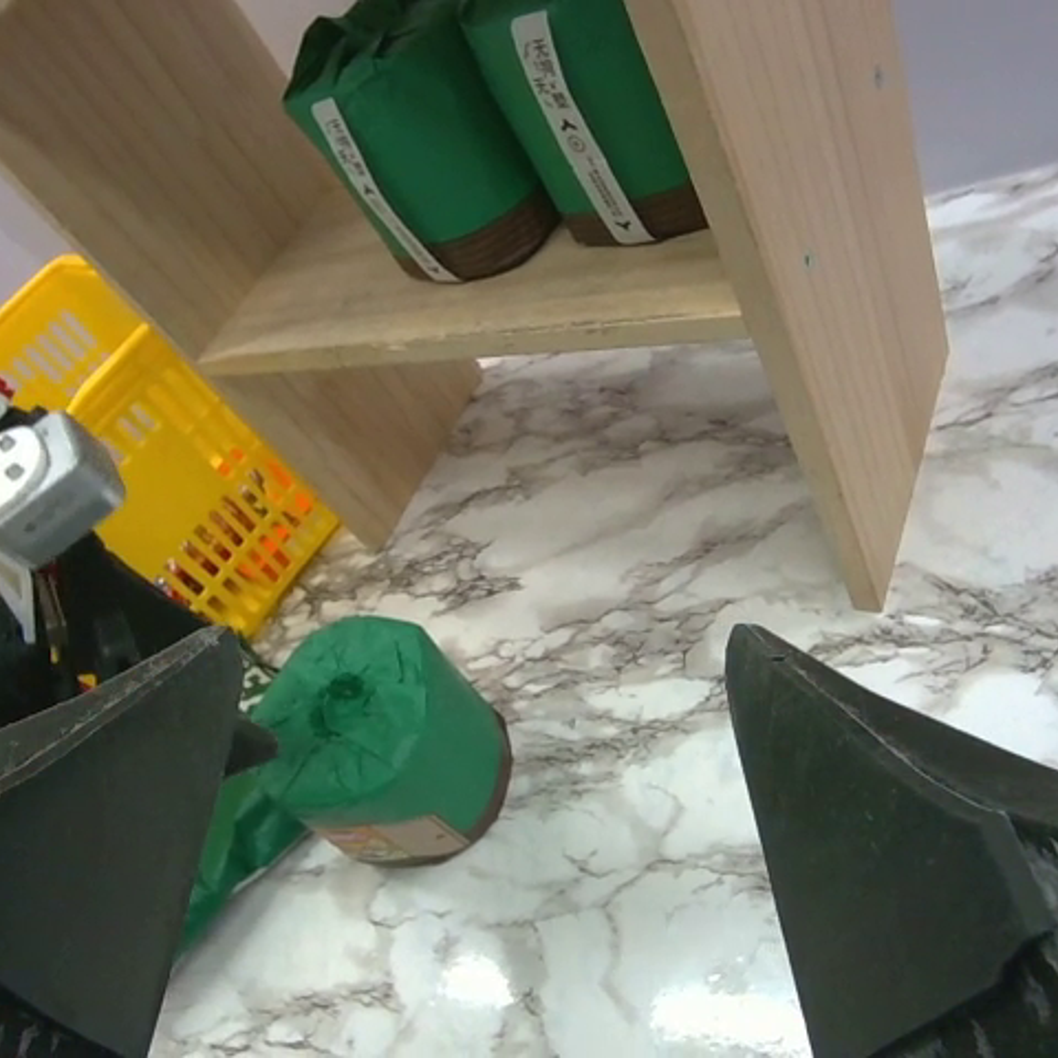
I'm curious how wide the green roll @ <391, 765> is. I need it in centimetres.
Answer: Around 14.6 cm
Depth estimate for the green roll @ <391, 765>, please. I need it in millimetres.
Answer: Around 421 mm
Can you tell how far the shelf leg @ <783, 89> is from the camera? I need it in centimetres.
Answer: Around 30.7 cm
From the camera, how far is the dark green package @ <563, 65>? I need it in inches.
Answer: Around 12.8 in
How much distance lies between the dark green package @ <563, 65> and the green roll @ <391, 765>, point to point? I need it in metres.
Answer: Around 0.316 m
